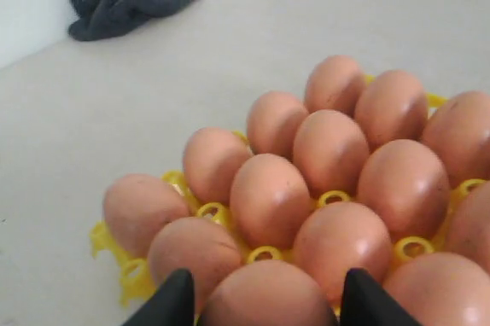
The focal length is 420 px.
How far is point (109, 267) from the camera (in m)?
0.280
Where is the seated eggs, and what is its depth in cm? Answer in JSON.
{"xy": [331, 149], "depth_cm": 22.1}
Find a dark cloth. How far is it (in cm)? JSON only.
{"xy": [119, 15], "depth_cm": 59.4}
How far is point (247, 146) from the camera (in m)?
0.271
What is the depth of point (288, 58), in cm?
45.8
